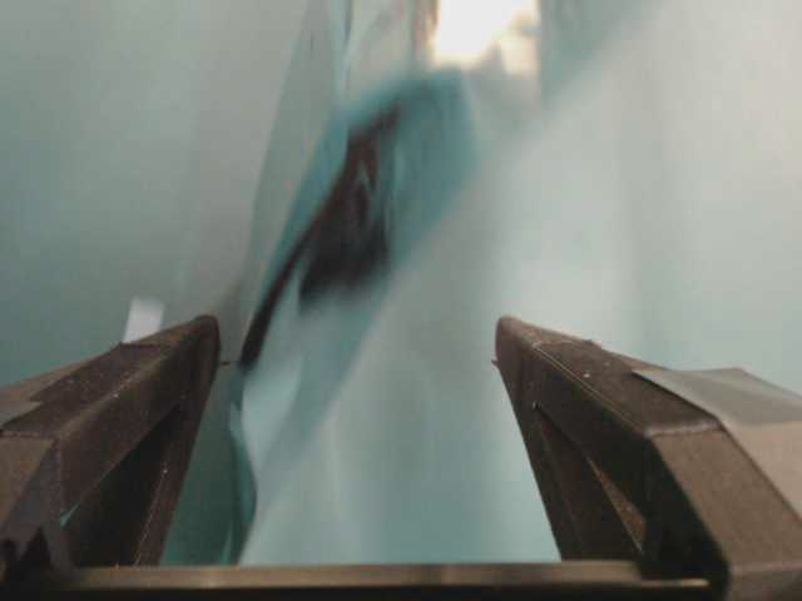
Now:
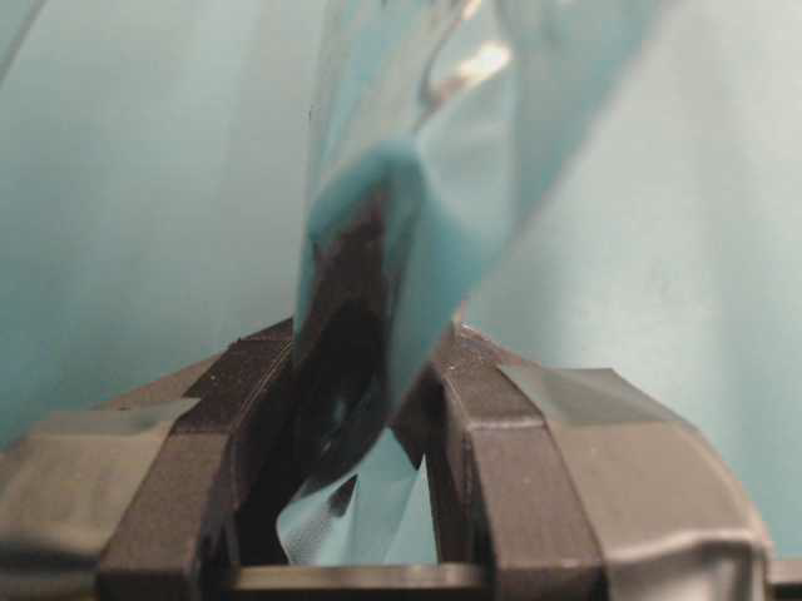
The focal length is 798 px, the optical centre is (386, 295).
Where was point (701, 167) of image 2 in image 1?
[634, 217]
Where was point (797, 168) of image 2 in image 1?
[716, 226]
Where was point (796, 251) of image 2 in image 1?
[711, 294]
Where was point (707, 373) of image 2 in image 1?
hidden
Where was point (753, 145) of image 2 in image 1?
[680, 204]
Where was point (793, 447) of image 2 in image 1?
hidden
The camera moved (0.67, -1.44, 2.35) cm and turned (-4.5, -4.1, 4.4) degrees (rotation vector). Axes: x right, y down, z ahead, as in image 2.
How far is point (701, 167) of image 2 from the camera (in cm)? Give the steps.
Match in image 1: (634, 217)
Lens distortion: small
With the camera's turn undone = (634, 217) rotated by (4.5, 4.1, -4.4) degrees = (692, 128)
Shift in y = 128 − 167 = -39 px
Pixels from centre = 128 − 295 = -167 px
Depth = (focal length × move down − pixels from centre × move ahead) / shift = (798 × (-1.44) − (-167) × 2.35) / (-39) = (-1149.12 − (-392.45)) / (-39) = -756.67 / (-39) = 19.4 cm
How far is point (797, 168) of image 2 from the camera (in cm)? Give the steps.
Match in image 1: (716, 226)
Lens distortion: small
With the camera's turn undone = (716, 226) rotated by (4.5, 4.1, -4.4) degrees = (780, 130)
Shift in y = 130 − 168 = -38 px
Pixels from centre = 130 − 295 = -165 px
Depth = (focal length × move down − pixels from centre × move ahead) / shift = (798 × (-1.44) − (-165) × 2.35) / (-38) = (-1149.12 − (-387.75)) / (-38) = -761.37 / (-38) = 20.0 cm
